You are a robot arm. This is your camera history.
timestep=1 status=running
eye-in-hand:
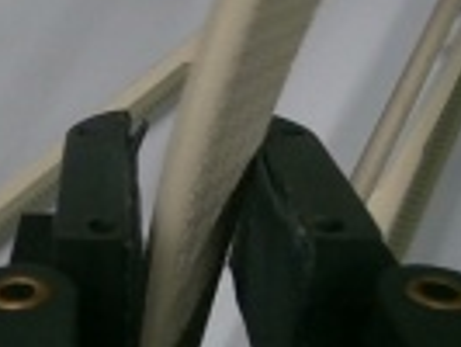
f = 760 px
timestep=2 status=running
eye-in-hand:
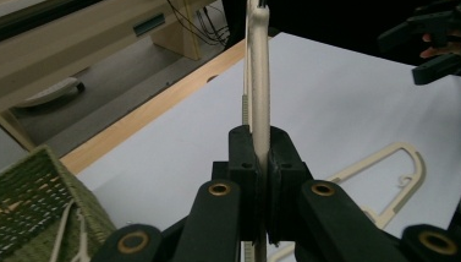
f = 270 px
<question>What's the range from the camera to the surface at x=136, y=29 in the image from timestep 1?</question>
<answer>26.9 centimetres</answer>
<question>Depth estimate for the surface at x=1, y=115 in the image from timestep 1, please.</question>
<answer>24.9 centimetres</answer>
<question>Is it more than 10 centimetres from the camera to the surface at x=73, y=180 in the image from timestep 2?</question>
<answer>Yes</answer>
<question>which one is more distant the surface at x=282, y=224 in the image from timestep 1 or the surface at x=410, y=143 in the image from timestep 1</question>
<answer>The surface at x=410, y=143 in the image from timestep 1</answer>
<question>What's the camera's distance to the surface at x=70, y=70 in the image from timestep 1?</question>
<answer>26.0 centimetres</answer>
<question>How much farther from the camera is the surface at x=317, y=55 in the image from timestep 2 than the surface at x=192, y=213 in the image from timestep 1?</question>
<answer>55.6 centimetres</answer>
